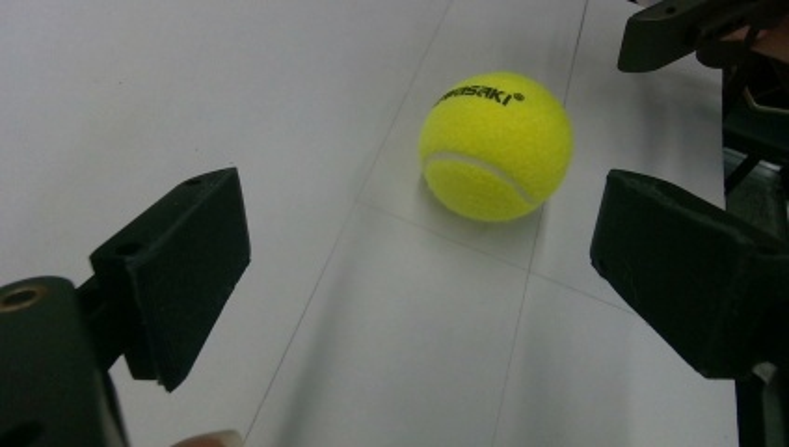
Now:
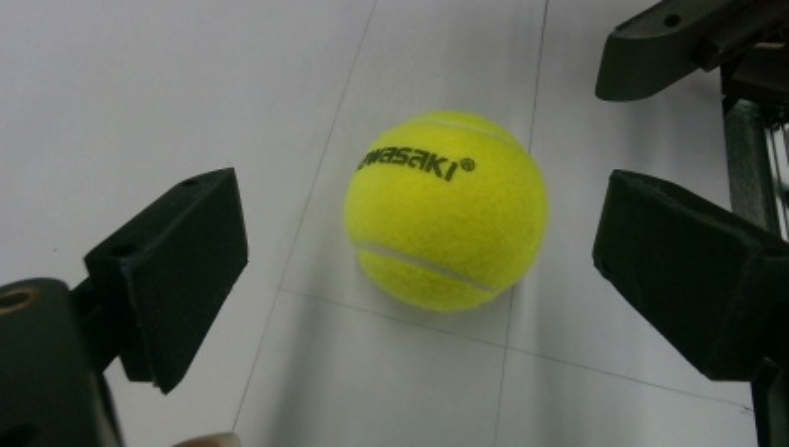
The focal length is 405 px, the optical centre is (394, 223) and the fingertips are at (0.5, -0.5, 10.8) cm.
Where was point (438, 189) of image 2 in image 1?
[496, 110]
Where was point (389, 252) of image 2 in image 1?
[456, 154]
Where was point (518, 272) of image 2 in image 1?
[547, 185]
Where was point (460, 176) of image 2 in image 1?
[513, 103]
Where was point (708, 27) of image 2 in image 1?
[694, 16]
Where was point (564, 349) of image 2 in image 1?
[577, 278]
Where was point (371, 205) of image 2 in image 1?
[446, 123]
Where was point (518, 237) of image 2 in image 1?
[550, 152]
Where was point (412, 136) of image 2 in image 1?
[479, 80]
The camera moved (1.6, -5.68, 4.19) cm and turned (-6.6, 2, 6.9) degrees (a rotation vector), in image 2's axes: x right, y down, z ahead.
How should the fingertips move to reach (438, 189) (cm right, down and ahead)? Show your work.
Same point in image 1: (496, 110)
Lens distortion: small
With the camera's turn undone = (496, 110) rotated by (6.6, -2, -6.9) degrees = (467, 48)
Shift in y = 48 - 189 = -141 px
Pixels from centre = 48 - 223 = -175 px
Depth = (focal length * move down - pixels from centre * move ahead) / shift = (405 * (-5.68) - (-175) * 4.19) / (-141) = (-2300.4 - (-733.25)) / (-141) = -1567.15 / (-141) = 11.1 cm
Right of the camera = (x - centre x) * depth / focal length = (438 - 394) * 11.1 / 405 = 1.2 cm
Down from the camera = (y - centre y) * depth / focal length = (189 - 223) * 11.1 / 405 = -0.9 cm
From the fingertips = (right, down, depth) - fingertips = (1.2, -0.9, 11.1) - (0.5, -0.5, 10.8) = (0.7, -0.4, 0.3) cm
Is that point where the fingertips would close? yes
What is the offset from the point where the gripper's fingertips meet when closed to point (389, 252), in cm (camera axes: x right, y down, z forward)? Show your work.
Same point in image 1: (456, 154)
Lens distortion: small
With the camera's turn undone = (456, 154) rotated by (6.6, -2, -6.9) degrees = (431, 99)
Shift in y = 99 - 252 = -153 px
Pixels from centre = 99 - 223 = -124 px
Depth = (focal length * move down - pixels from centre * move ahead) / shift = (405 * (-5.68) - (-124) * 4.19) / (-153) = (-2300.4 - (-519.56)) / (-153) = -1780.84 / (-153) = 11.6 cm
Right of the camera = (x - centre x) * depth / focal length = (389 - 394) * 11.6 / 405 = -0.1 cm
Down from the camera = (y - centre y) * depth / focal length = (252 - 223) * 11.6 / 405 = 0.8 cm
From the fingertips = (right, down, depth) - fingertips = (-0.1, 0.8, 11.6) - (0.5, -0.5, 10.8) = (-0.6, 1.3, 0.8) cm
Is that point where the fingertips would close? maybe
